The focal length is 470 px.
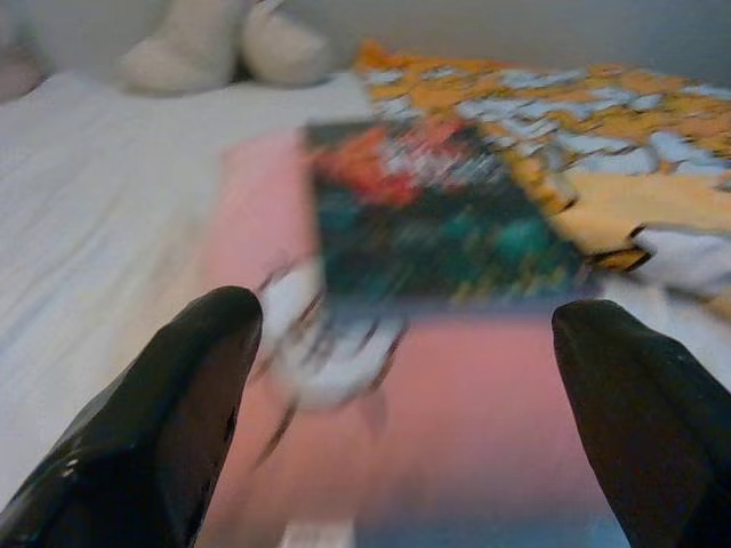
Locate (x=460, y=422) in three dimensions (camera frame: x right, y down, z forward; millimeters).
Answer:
(40, 62, 198)

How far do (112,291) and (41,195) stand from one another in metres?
0.271

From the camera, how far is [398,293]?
0.224 metres

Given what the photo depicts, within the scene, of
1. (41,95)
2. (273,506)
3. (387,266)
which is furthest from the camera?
(41,95)

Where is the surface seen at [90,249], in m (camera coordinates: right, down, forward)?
(-0.289, -0.029, 0.482)

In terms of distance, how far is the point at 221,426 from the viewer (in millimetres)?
80

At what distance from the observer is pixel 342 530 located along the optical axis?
0.614 feet

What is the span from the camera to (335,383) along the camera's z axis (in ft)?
0.655

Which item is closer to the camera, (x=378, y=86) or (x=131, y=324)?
(x=131, y=324)

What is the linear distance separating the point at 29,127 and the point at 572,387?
1.010 m

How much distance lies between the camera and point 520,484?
19.9 centimetres

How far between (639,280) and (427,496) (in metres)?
0.338

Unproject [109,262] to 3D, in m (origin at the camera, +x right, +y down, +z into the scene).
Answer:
(-0.259, -0.015, 0.463)

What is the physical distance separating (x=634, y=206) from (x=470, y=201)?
26.8 centimetres

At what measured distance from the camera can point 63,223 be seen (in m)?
0.527

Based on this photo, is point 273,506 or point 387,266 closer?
point 273,506

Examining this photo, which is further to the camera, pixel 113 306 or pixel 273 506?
pixel 113 306

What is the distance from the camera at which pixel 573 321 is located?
0.093 m

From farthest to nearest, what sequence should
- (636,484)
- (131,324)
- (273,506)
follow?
(131,324)
(273,506)
(636,484)

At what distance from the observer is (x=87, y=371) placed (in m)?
0.341

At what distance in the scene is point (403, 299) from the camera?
0.729 ft

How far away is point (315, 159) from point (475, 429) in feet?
0.657

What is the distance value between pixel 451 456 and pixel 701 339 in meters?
0.296
